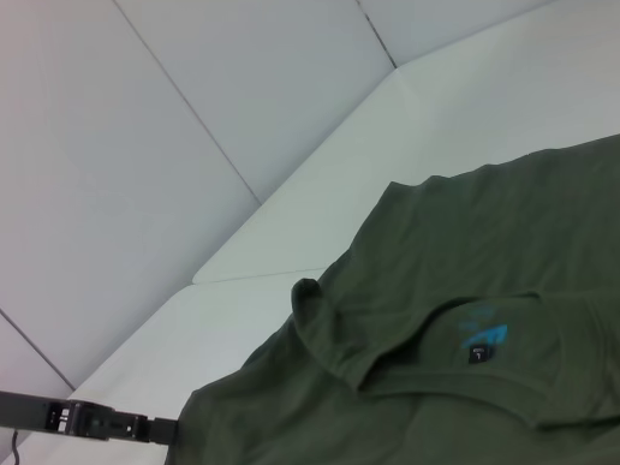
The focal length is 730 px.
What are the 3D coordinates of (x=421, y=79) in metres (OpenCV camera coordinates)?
(0.179, -0.246, 1.171)

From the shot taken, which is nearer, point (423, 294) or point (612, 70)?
point (423, 294)

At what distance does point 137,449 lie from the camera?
0.692 metres

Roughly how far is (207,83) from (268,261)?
0.359 meters

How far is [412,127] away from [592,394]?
0.635 m

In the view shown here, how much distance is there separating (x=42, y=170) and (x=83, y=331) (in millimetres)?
218

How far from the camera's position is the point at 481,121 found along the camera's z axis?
0.847m

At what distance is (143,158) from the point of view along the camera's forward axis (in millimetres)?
1048

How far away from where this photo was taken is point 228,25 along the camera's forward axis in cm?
114.9

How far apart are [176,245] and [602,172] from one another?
2.126 ft

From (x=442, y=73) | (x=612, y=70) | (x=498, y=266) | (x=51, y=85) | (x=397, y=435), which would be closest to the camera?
(x=397, y=435)

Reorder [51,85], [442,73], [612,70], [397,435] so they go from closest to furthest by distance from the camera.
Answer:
1. [397,435]
2. [612,70]
3. [51,85]
4. [442,73]

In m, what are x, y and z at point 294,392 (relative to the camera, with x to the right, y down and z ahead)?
(-0.012, 0.127, 0.576)

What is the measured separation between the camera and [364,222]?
31.09 inches

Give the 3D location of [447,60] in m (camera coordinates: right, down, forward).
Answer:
(0.220, -0.275, 1.166)

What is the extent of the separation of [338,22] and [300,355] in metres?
0.810

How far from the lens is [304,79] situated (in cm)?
122.9

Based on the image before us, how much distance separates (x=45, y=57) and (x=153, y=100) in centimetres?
15.6

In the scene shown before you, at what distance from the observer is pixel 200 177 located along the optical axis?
109.8cm

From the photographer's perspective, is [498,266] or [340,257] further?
[340,257]

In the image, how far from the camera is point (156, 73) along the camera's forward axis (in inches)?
42.20

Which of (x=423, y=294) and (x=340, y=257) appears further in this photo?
(x=340, y=257)

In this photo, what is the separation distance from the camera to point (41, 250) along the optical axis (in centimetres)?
95.4
